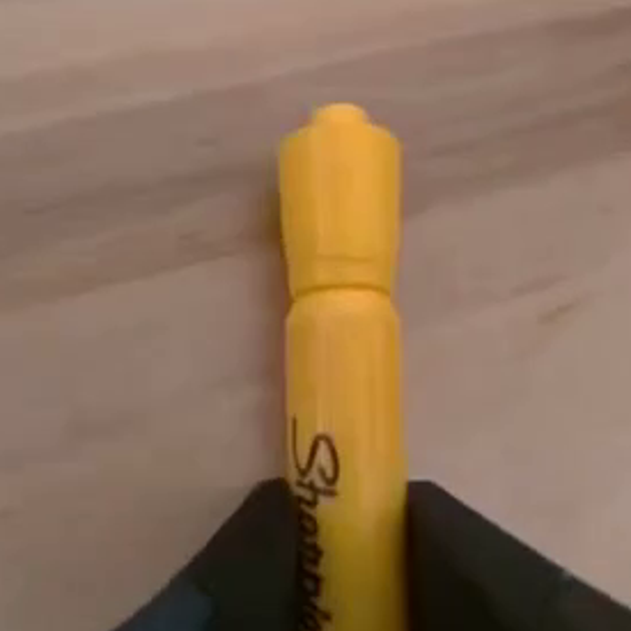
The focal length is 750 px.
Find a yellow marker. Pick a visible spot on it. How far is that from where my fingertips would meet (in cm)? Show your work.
Where the fingertips would meet: pixel (354, 522), depth: about 11.0 cm
Yellow marker: pixel (338, 154), depth: about 9.7 cm
Forward = object depth - fingertip depth = 9.7 - 11.0 = -1.3 cm
Right of the fingertips: about -0.3 cm
Down from the fingertips: about -5.0 cm
Total distance = sqrt(forward^2 + right^2 + down^2) = sqrt((-1.3)^2 + (-0.3)^2 + (-5.0)^2) = 5.2 cm
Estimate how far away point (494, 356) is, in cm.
11.3
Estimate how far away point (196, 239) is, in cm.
10.5
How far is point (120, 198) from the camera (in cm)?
10.4
